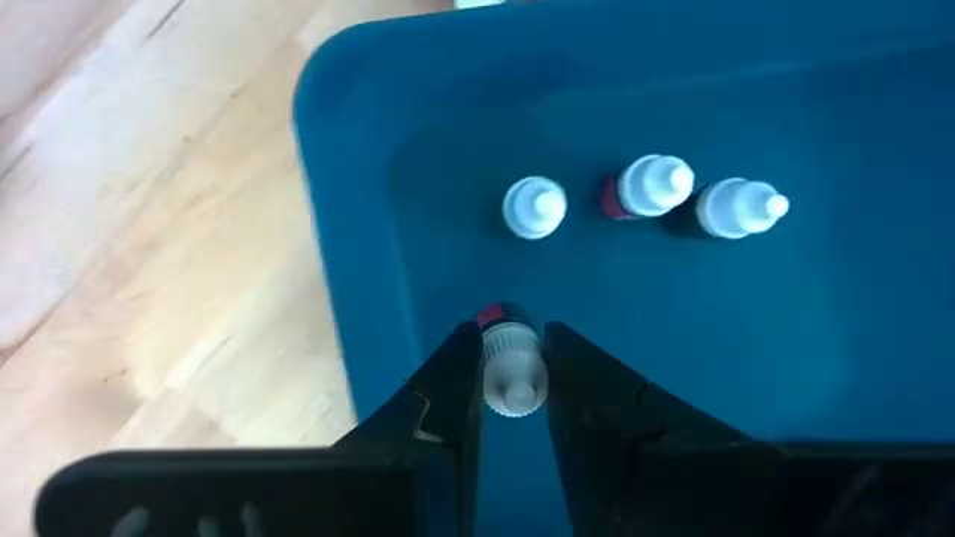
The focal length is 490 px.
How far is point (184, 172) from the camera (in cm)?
16.8
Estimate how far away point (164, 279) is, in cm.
17.1
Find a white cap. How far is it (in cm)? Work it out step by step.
Pixel: (534, 199)
Opposite edges: (503, 208), (566, 208)
Size in pixels = 566 − 503 = 63 px
Actual size ≈ 1.8 cm
Distance = focal length × actual size ÷ size in pixels = 490 × 1.8 ÷ 63 = 14.0 cm
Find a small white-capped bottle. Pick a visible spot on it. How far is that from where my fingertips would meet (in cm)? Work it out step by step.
Where the fingertips would meet: at (522, 350), depth ≈ 10.9 cm
Small white-capped bottle: at (651, 187), depth ≈ 13.3 cm
Ahead = object depth − fingertip depth = 13.3 − 10.9 = 2.4 cm
Right of the fingertips ≈ 3.8 cm
Down from the fingertips ≈ -4.1 cm
Distance = √(ahead² + right² + down²) = √(2.4² + 3.8² + (-4.1)²) = 6.1 cm
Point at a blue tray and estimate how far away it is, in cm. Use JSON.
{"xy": [787, 325], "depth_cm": 18.2}
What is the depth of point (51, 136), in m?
0.165
